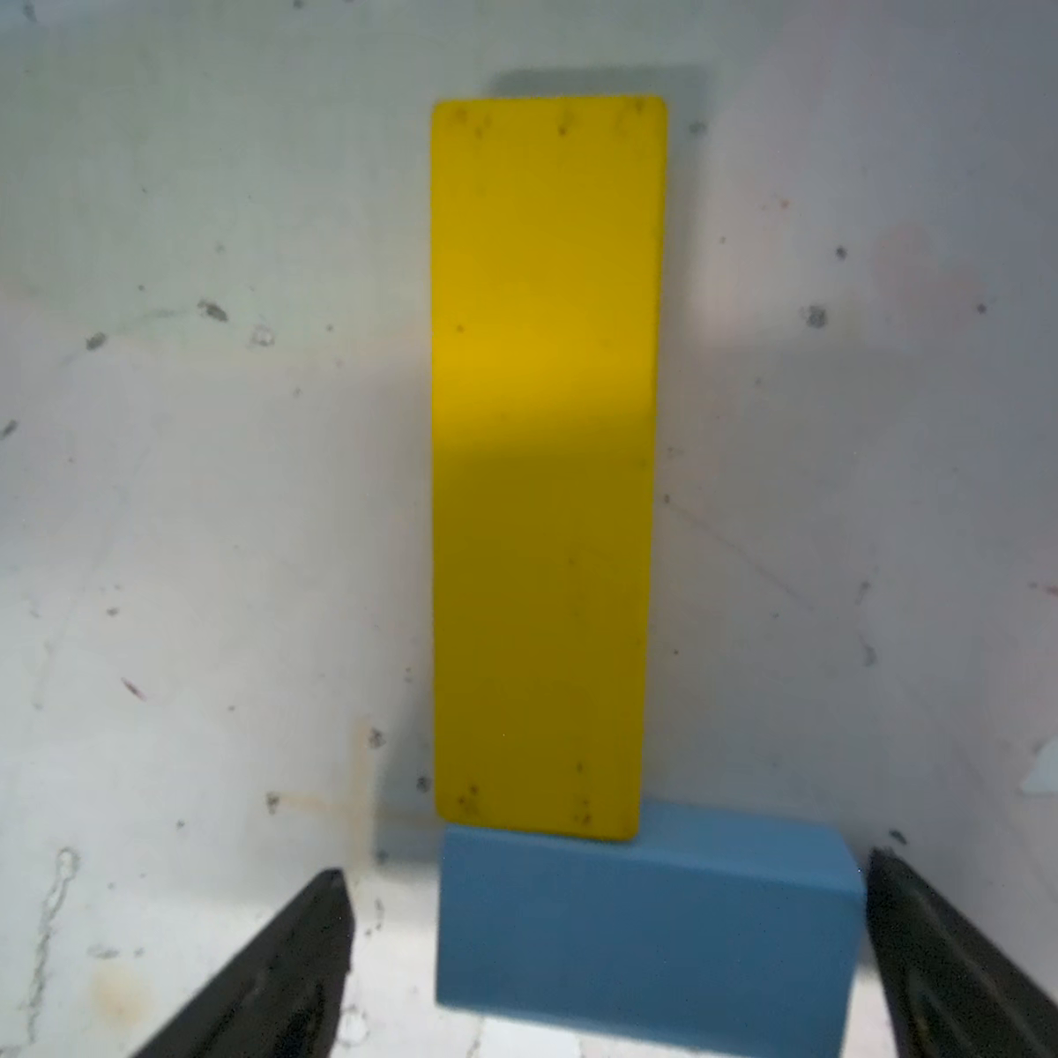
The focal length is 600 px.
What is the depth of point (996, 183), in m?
0.080
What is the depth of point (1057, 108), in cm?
7.9
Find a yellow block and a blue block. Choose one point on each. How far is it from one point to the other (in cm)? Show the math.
Yellow block: at (547, 459), depth ≈ 7.6 cm
Blue block: at (648, 926), depth ≈ 8.3 cm
Offset across the image ≈ 6.1 cm
Depth offset = 8.3 − 7.6 = 0.7 cm
Straight-line distance = √(offset across the image² + depth offset²) = √(6.1² + 0.7²) = 6.1 cm
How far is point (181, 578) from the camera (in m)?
0.101
